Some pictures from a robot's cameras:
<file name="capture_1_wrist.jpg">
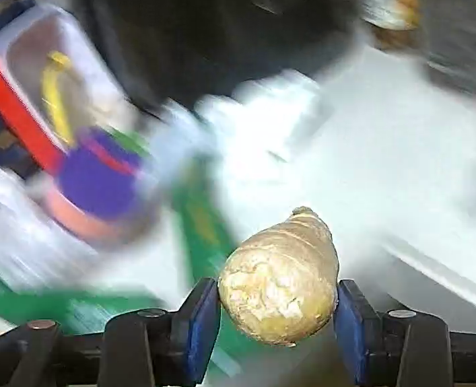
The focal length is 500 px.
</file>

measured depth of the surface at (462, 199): 32.8 cm
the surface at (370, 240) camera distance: 33.2 cm
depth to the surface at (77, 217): 35.5 cm
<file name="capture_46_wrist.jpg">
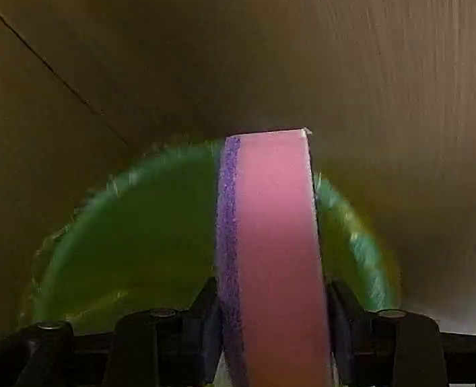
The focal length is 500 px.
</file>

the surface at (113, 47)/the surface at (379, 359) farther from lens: The surface at (113, 47)
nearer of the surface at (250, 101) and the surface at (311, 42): The surface at (311, 42)
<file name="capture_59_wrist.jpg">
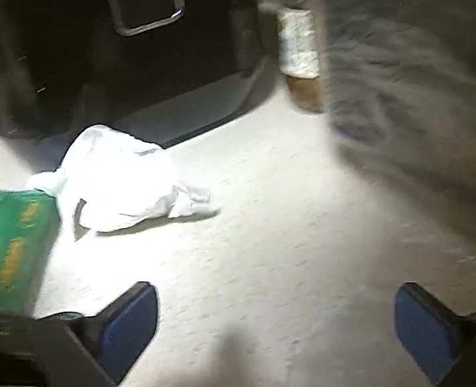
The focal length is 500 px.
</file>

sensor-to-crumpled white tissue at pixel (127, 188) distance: 29.2 cm
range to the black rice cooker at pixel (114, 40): 33.3 cm
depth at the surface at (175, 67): 36.5 cm
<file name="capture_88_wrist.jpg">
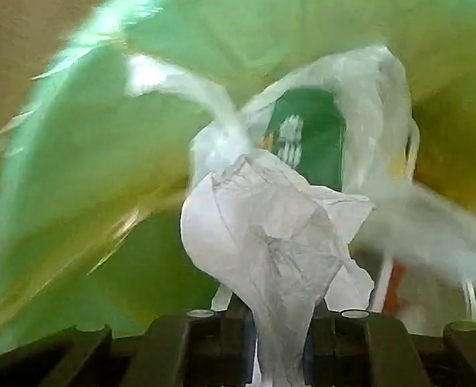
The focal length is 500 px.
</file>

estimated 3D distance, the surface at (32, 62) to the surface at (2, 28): 2.8 cm
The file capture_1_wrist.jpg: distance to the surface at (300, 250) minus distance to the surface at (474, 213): -18.7 cm
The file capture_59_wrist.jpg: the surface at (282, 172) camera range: 35.2 cm
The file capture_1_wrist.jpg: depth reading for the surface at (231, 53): 43.4 cm
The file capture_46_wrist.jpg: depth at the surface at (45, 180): 43.6 cm
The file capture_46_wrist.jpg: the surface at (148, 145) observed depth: 49.6 cm
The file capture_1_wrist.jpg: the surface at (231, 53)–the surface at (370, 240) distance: 20.9 cm
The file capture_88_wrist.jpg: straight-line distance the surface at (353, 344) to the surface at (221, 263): 3.4 cm
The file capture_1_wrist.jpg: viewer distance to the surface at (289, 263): 12.4 cm
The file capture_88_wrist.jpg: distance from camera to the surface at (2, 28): 20.5 cm
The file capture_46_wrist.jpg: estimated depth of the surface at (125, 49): 39.8 cm
